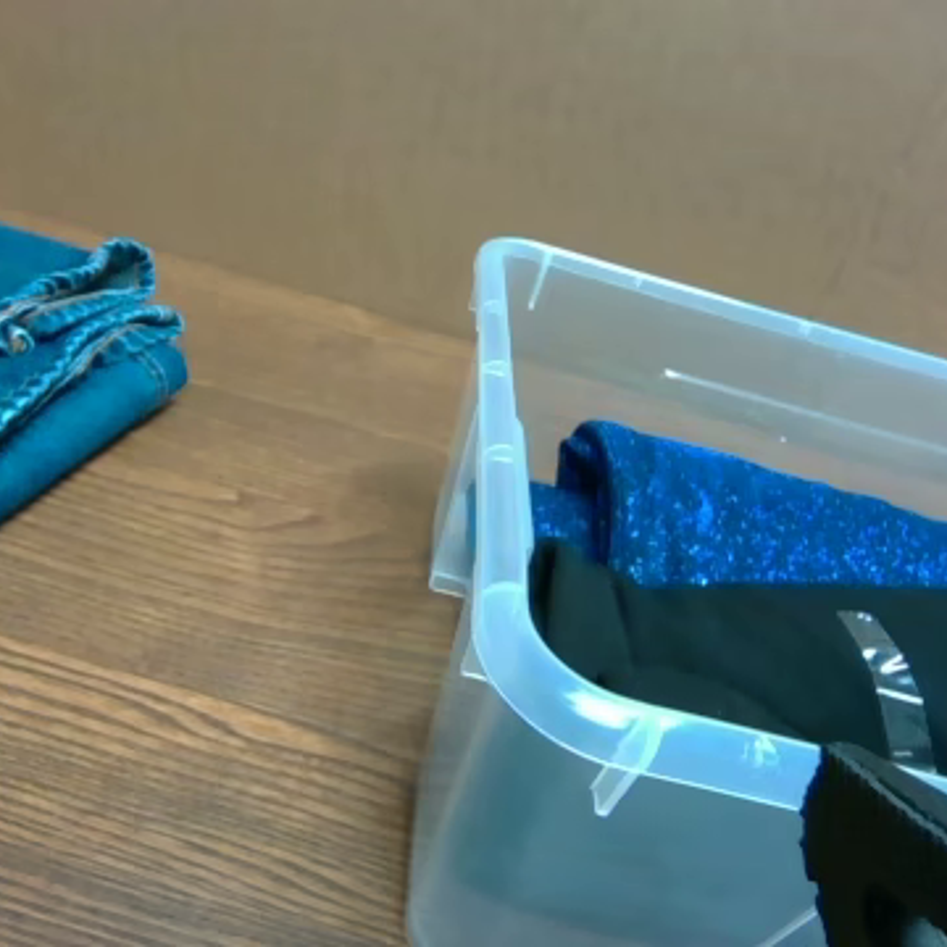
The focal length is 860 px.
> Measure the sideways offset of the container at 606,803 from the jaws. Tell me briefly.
Estimate: 4.3cm right.
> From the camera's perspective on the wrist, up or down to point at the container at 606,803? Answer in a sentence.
Camera frame says down.
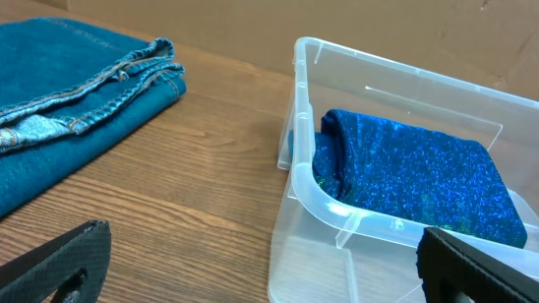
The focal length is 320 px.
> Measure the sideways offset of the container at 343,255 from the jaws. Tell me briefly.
Estimate: 4.7cm right.
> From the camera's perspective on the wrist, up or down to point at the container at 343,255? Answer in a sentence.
Camera frame says down.
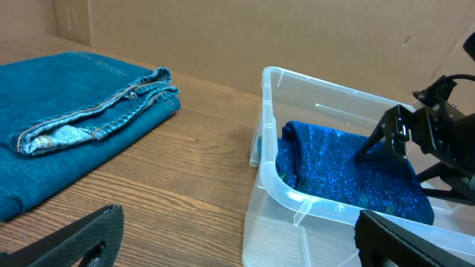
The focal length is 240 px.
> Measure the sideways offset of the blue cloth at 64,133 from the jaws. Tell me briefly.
Estimate: 19.3cm left.
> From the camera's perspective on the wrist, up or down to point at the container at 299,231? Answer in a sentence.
Camera frame says down.
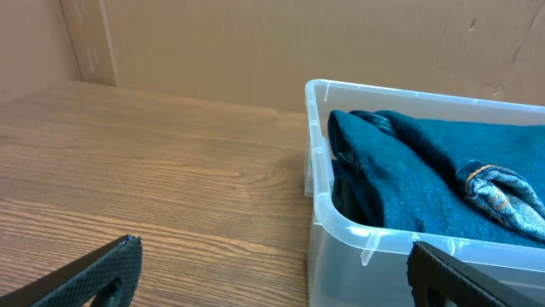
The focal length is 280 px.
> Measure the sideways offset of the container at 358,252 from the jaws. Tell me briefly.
Estimate: 5.0cm right.
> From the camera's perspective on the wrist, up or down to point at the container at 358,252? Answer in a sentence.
Camera frame says down.
